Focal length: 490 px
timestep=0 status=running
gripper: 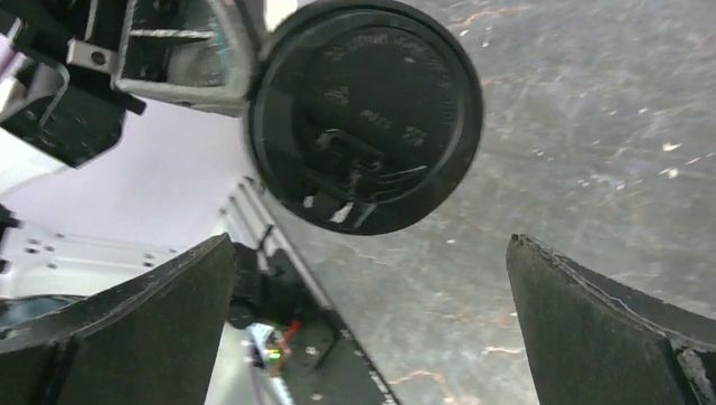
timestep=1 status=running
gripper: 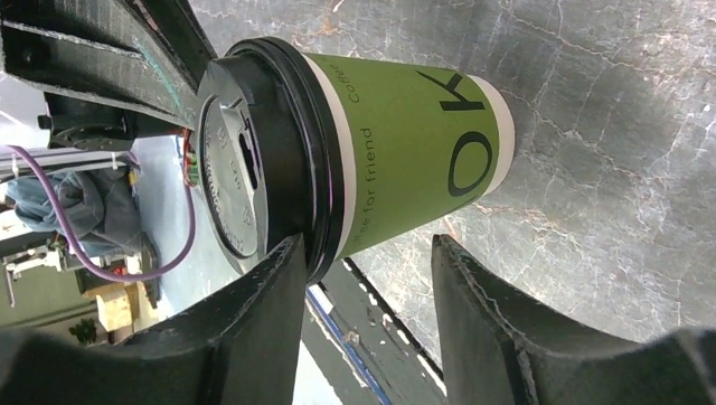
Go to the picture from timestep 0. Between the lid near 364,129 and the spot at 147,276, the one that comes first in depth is the spot at 147,276.
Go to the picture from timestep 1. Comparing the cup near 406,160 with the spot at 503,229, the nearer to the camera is the cup near 406,160.
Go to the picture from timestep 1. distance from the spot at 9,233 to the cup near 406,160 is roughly 1.512m
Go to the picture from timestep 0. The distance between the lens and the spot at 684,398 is 0.064m.
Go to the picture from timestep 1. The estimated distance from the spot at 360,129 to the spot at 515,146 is 0.092m.
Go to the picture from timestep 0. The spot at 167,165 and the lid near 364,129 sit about 0.717m from each other.
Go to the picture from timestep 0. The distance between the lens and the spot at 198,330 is 0.120m.
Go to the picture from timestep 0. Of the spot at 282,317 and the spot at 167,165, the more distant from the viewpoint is the spot at 167,165.
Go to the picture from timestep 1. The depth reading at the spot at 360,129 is 0.152m.
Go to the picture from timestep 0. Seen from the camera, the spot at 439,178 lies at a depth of 0.177m.
